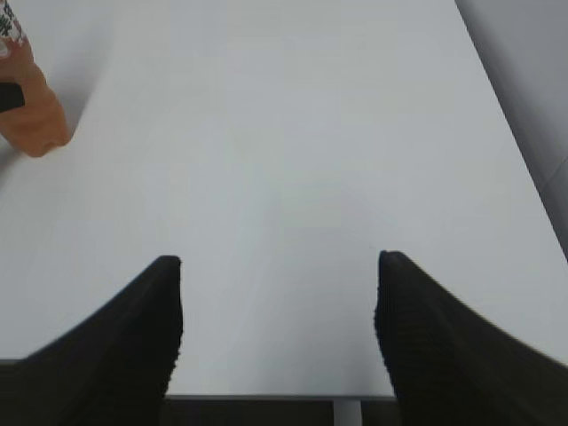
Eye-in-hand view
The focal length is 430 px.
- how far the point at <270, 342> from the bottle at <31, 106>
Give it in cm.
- 30.7cm.
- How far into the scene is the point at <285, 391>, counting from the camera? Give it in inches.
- 12.7in.
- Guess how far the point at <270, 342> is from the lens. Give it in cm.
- 34.2cm.
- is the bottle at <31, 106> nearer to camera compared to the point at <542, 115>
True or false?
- True.
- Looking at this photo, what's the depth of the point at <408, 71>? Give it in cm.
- 54.9cm.
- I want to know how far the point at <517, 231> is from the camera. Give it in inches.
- 16.1in.
